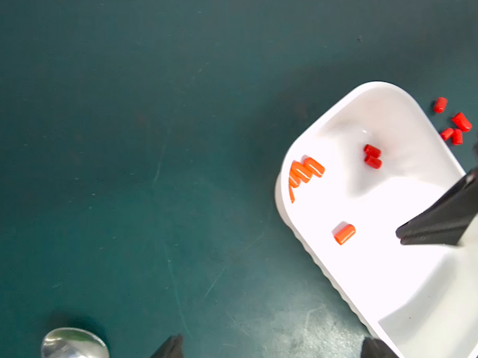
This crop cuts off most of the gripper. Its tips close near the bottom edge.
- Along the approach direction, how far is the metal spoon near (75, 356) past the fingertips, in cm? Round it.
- The metal spoon near (75, 356): 7 cm.
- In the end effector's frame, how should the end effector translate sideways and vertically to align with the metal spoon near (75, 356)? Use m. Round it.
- It's 0.16 m to the left and 0.10 m down in the gripper's frame.
